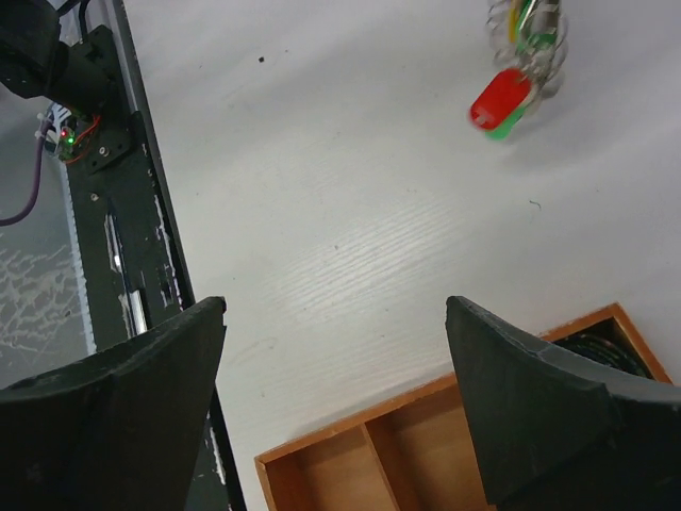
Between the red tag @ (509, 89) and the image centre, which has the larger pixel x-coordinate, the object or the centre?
The object
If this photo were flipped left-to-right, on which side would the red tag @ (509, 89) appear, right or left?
Left
